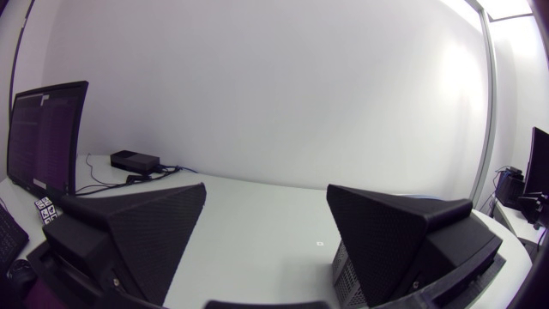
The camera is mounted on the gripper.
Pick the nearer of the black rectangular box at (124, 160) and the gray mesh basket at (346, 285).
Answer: gray mesh basket
